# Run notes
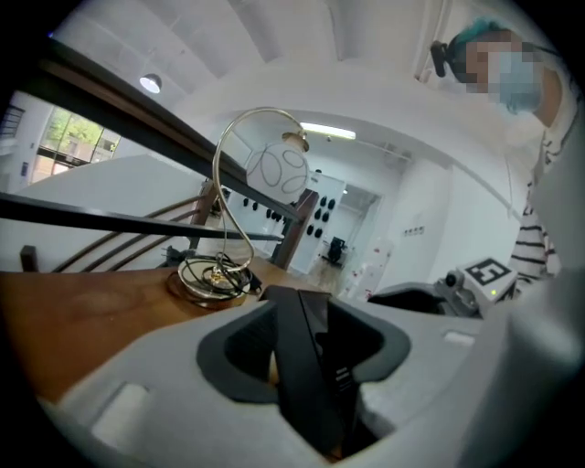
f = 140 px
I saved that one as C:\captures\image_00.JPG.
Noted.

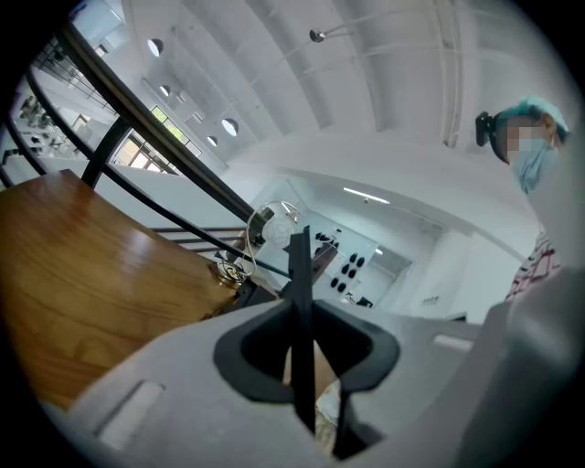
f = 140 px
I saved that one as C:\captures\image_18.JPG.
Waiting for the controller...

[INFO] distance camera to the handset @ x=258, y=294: 16.0 inches
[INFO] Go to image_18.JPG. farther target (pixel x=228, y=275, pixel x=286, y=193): pixel x=286, y=193
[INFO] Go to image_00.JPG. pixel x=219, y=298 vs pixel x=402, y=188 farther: pixel x=402, y=188
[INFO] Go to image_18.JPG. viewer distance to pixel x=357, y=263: 126.0 inches
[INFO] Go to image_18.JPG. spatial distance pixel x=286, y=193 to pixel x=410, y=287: 156.3 inches
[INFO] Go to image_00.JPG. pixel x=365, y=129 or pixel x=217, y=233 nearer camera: pixel x=217, y=233
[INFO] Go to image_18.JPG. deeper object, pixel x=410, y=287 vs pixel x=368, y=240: pixel x=368, y=240
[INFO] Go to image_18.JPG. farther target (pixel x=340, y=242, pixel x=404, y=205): pixel x=340, y=242
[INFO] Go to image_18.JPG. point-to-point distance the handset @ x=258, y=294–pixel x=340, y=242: 137.4 inches
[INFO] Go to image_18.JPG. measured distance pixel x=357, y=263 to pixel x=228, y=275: 128.2 inches
